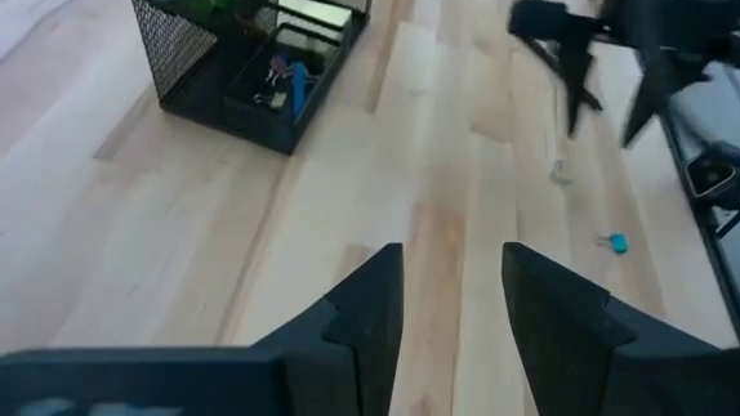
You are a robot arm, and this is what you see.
How far does the organizer near <297, 17> lie from the point of view of this shot?
Approx. 15.5 inches.
gripper cam: up or down to line up with the organizer near <297, 17>?
Up.
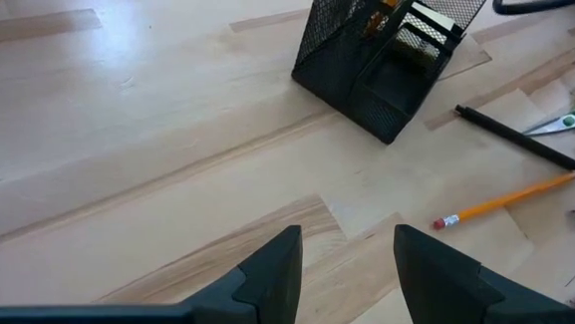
How far does the orange pencil near <448, 220> lie from the point of view of this shot?
Approx. 10.0 inches.
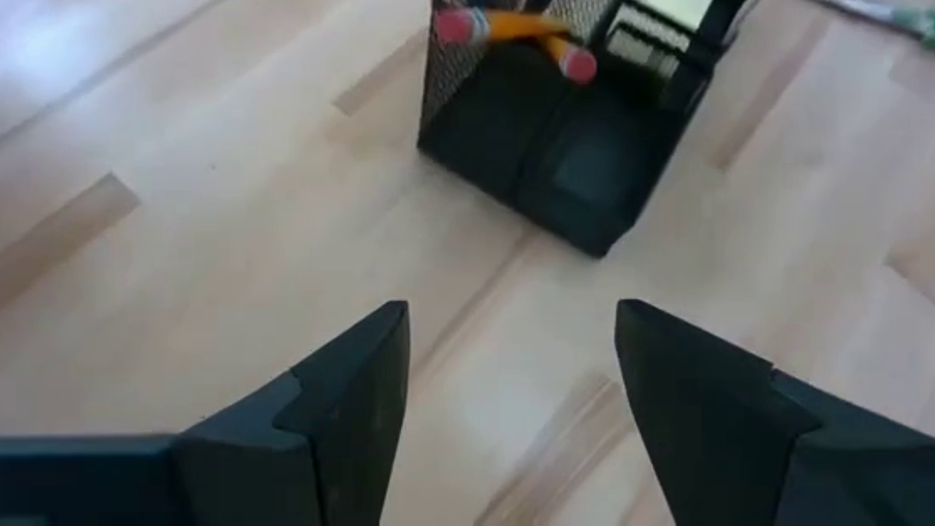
How far does the orange pencil near <469, 24> lie from the point of view of this shot?
Approx. 8.5 inches.
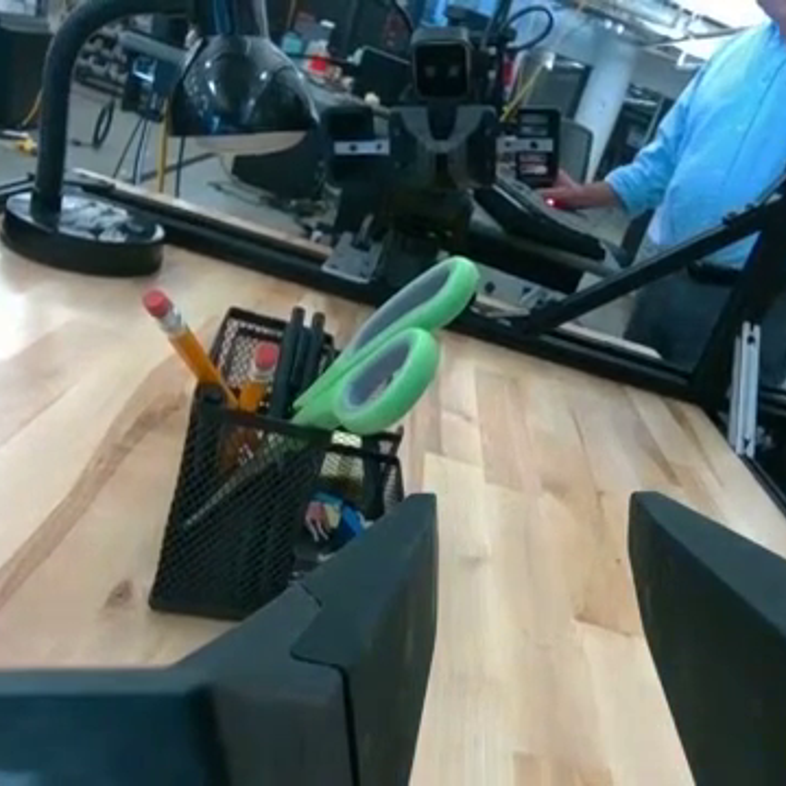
How far does the organizer near <206, 577> lie from the point of view of this shot?
Approx. 10.2 inches.
